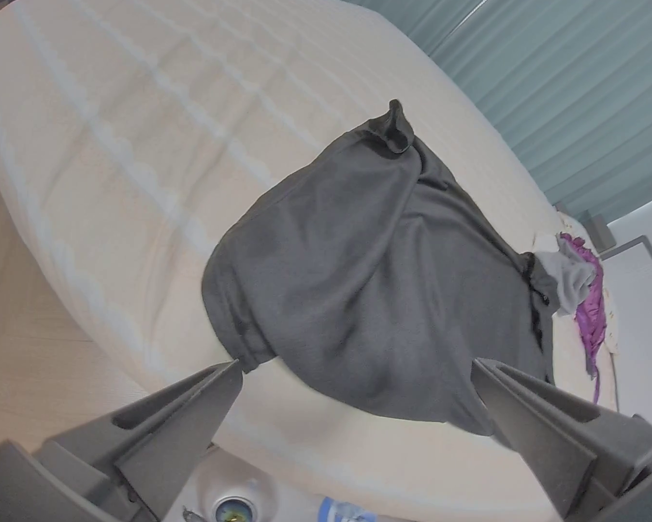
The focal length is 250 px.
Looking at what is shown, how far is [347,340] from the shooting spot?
0.543 feet

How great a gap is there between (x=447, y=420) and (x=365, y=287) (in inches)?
5.65

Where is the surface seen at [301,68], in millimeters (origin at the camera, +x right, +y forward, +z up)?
(-40, 293, 265)

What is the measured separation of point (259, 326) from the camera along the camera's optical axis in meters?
0.14

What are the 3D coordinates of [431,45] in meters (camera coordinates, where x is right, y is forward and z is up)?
(0.589, 1.082, 1.270)

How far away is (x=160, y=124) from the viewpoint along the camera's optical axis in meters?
0.17

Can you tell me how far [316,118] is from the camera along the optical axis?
26.3 centimetres

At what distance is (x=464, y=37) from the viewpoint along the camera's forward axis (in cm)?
95.9

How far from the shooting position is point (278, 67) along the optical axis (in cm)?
26.7

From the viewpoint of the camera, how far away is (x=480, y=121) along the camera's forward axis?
827mm

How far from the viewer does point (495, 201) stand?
46.5 centimetres

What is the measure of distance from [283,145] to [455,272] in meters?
0.23

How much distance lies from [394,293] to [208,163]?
181mm

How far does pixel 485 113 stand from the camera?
1.19 meters

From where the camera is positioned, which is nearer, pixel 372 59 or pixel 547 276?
pixel 547 276

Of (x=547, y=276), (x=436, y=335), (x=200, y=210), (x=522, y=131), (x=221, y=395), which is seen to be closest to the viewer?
(x=221, y=395)

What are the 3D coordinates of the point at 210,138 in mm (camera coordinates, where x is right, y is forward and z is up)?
(-98, 186, 99)

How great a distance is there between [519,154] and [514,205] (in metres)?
1.13

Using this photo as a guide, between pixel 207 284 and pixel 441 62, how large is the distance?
171.0cm

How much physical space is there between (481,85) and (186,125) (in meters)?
1.65

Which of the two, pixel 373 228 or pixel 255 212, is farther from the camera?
pixel 373 228

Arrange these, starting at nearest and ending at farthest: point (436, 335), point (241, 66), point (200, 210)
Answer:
1. point (200, 210)
2. point (436, 335)
3. point (241, 66)

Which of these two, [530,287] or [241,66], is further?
[530,287]
